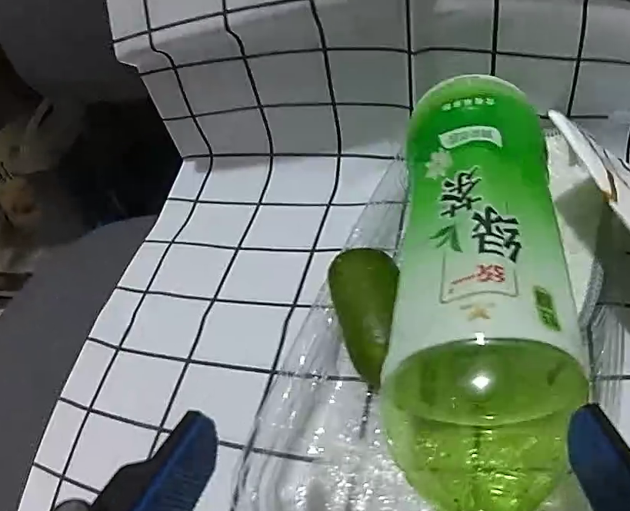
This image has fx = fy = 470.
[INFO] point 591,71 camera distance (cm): 21.6
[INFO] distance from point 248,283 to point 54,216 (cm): 72.0
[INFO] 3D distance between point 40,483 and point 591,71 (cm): 36.6
